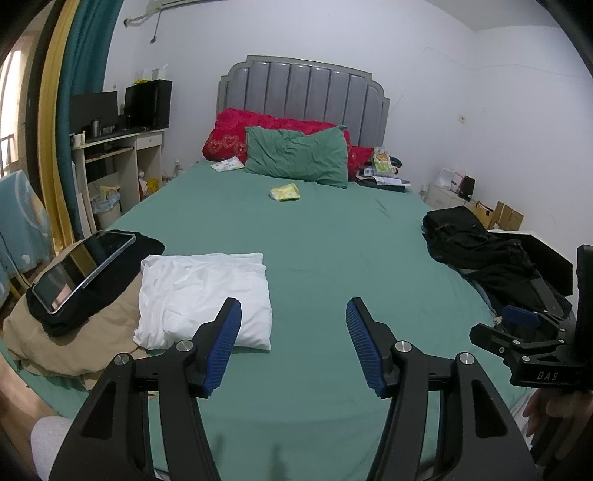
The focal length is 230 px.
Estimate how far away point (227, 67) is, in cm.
141.2
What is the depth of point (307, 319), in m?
0.392
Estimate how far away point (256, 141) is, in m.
1.303
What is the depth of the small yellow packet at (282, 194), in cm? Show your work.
True size ≈ 12.5 cm
Opposite edges: (270, 197), (299, 190)
Size in the image = √((299 − 270)² + (197 − 190)²) = 30 px
Depth = focal length × true size / size in the image = 230 × 12.5 / 30 = 95.8 cm
